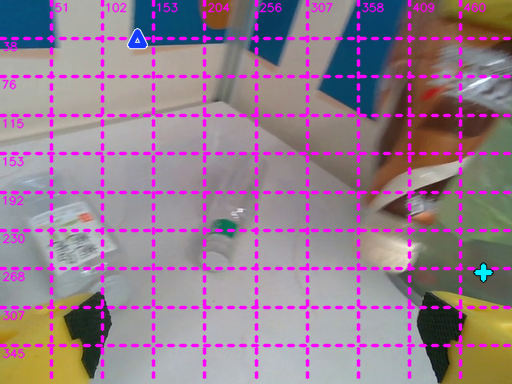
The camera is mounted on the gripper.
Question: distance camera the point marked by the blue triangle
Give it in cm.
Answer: Maybe 56.0 centimeters.

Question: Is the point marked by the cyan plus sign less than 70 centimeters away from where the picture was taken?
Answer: yes

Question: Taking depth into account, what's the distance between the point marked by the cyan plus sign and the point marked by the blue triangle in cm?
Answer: About 64.9 centimeters.

